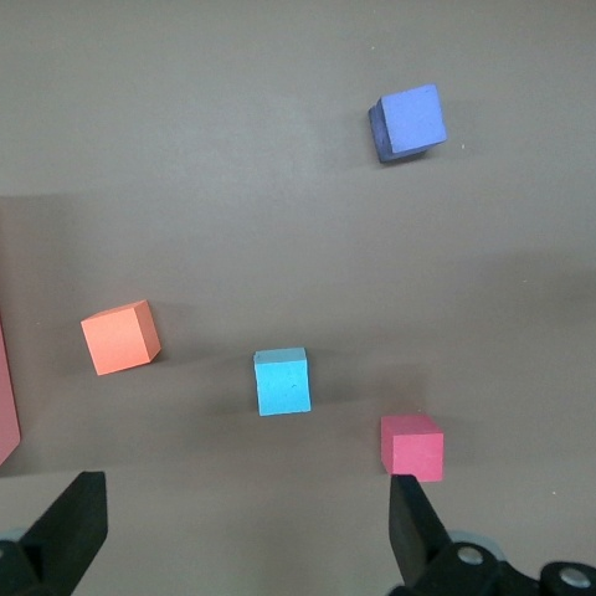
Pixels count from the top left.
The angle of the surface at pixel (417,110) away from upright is 88 deg.
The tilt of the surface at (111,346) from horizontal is 2 deg.
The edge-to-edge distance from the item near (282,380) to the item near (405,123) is 0.226 m.
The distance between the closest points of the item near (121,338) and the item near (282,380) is 0.106 m.
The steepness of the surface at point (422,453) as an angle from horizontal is 2 deg.
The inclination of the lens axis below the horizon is 81 deg.
